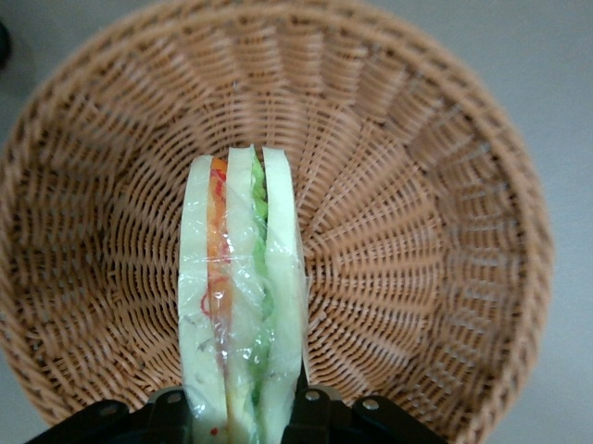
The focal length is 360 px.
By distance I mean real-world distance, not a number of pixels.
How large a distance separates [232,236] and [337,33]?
0.109 metres

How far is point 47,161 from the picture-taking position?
18.5 cm

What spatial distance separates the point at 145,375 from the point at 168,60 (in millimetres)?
194

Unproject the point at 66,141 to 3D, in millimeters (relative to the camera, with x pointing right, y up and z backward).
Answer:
(-122, 44, -186)

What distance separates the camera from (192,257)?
0.413 feet

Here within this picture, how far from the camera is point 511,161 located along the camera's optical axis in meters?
0.170

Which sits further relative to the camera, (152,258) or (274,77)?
(152,258)

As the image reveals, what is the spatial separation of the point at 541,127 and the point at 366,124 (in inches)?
4.47

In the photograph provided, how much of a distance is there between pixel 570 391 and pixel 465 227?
0.158 meters

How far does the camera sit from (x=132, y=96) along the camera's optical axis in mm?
189

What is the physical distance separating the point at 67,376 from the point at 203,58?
0.196 meters

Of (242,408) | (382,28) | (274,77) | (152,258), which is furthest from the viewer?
(152,258)

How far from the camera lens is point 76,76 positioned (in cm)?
16.9

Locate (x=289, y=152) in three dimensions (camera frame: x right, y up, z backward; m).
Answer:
(-0.006, 0.045, -0.217)

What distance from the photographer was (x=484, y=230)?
196mm

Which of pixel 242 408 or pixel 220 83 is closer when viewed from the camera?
pixel 242 408

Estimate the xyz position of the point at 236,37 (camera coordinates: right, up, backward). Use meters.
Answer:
(-0.031, 0.093, -0.176)

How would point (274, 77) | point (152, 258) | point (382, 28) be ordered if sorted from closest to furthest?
point (382, 28)
point (274, 77)
point (152, 258)

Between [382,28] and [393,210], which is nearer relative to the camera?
[382,28]

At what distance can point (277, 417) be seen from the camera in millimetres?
120

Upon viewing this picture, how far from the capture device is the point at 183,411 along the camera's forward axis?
0.352ft

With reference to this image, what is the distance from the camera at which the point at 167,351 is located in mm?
236

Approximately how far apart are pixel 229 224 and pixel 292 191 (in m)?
0.030
